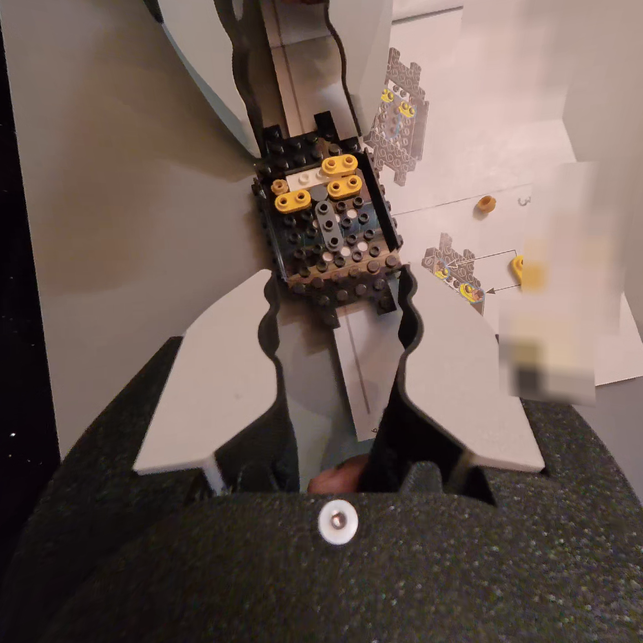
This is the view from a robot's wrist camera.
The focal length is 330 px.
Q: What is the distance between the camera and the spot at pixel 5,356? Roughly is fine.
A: 17 centimetres
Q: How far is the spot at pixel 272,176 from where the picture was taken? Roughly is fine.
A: 14 centimetres
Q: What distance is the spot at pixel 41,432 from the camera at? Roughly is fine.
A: 17 centimetres
